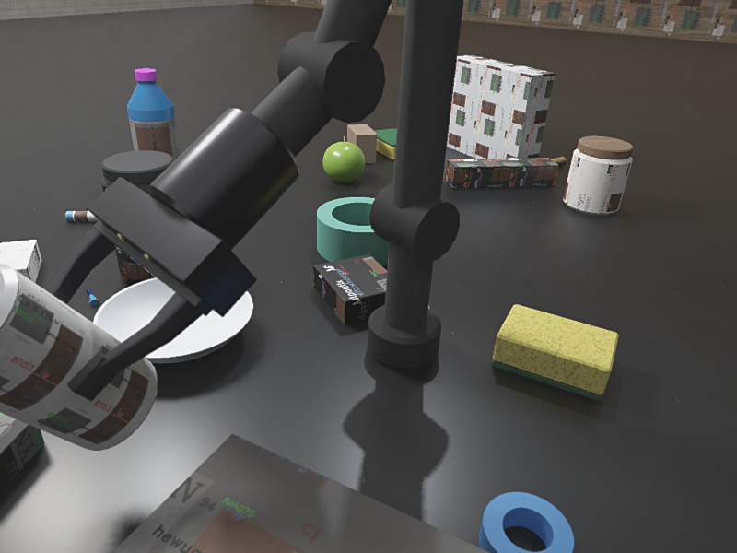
Q: If you stretched a string from the box @ (498,109) straight to pixel (356,439), how long would it be?
A: They're about 0.763 meters apart.
Q: If you stretched a string from pixel (417,365) straight to the bottle @ (152,116), how long would it be?
A: They're about 0.597 meters apart.
Q: If you stretched a string from pixel (384,155) straight to pixel (390,199), how long would it be?
A: They're about 0.641 meters apart.
Q: If you stretched a string from pixel (343,272) straight to pixel (405,26), how long would it be?
A: They're about 0.283 meters apart.
Q: Looking at this photo, is the bottle @ (152,116) farther from the camera than the box @ (498,109)?
A: No.
